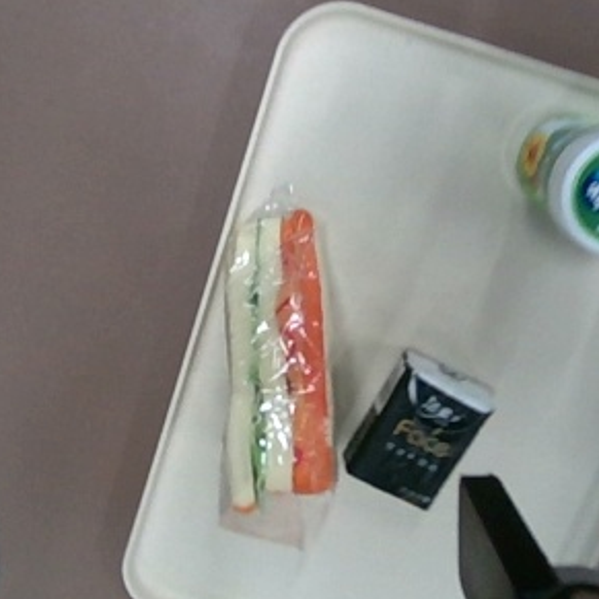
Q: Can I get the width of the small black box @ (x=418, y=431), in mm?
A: 56 millimeters
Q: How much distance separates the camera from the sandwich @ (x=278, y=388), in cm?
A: 37.7 centimeters
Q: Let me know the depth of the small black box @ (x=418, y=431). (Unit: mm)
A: 426 millimeters
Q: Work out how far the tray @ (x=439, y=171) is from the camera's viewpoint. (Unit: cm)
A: 42.1 centimeters
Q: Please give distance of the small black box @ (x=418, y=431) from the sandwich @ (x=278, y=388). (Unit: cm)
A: 9.5 centimeters
